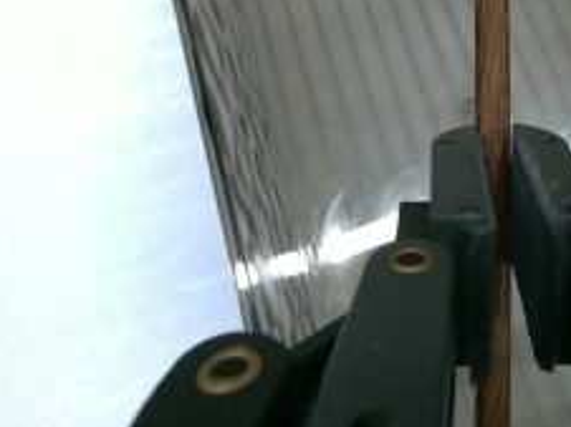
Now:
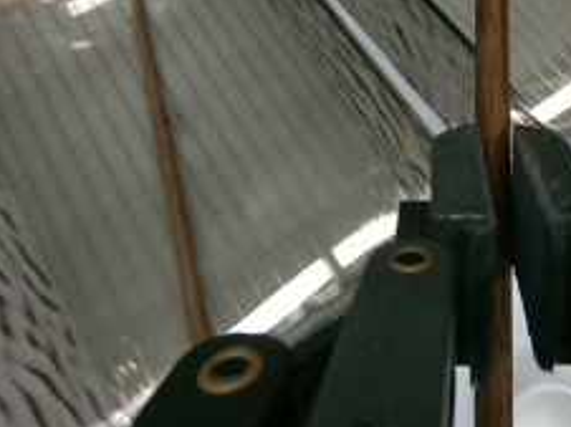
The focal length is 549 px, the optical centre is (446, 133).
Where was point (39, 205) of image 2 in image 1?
[304, 182]
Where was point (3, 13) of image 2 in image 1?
out of view
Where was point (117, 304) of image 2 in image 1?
hidden
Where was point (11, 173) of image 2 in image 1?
[276, 130]
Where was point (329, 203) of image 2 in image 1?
out of view
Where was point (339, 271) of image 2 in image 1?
out of view
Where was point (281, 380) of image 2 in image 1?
on the gripper
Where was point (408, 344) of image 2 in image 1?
on the gripper
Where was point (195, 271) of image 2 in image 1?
hidden
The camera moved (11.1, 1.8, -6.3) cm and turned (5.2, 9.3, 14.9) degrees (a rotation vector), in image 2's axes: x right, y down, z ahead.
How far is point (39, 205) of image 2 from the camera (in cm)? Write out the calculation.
In image 1: (304, 182)
Lens distortion: too large to triangulate
Depth by eye ≈ 24.2 cm
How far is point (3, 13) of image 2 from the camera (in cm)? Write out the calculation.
In image 1: out of view, so can't triangulate
Depth by eye ≈ 28.3 cm
